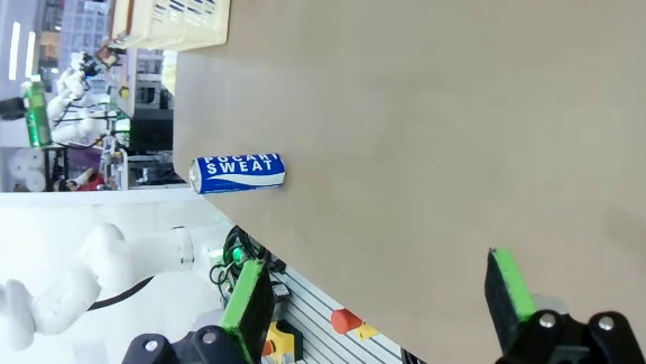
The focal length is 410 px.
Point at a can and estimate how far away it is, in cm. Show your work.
Location: (259, 171)
Opposite edges: (189, 176), (283, 171)
Span in pixels = sqrt((283 - 189)^2 + (176 - 171)^2) = 94 px
Physical span: about 12.5 cm
Distance = focal length * physical span / span in pixels = 410 * 12.5 / 94 = 54.5 cm
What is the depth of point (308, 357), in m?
0.734
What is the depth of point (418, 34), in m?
0.361
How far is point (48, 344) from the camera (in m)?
1.098
